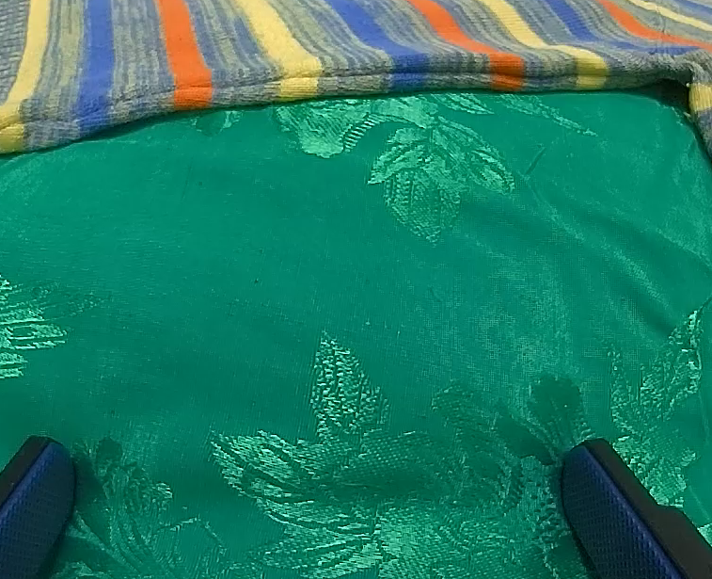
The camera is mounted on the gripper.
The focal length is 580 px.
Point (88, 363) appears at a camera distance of ten centimetres.
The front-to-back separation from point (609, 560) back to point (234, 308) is three centimetres.
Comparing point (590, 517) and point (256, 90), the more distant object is point (256, 90).
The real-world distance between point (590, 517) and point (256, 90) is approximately twelve centimetres.
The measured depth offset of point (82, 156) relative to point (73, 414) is four centimetres.
